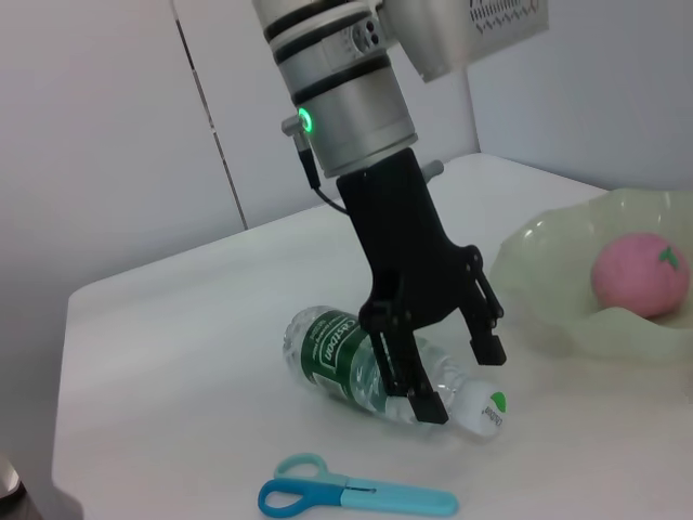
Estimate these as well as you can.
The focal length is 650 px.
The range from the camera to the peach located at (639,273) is 18.4 in.
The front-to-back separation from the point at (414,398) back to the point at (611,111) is 12.6 in.
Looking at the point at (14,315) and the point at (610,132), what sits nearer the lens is the point at (610,132).
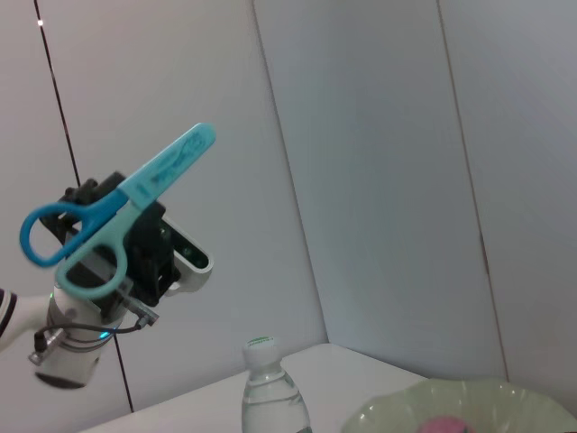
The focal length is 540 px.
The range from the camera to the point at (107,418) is 34.7 in.
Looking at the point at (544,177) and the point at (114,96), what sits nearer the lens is the point at (544,177).
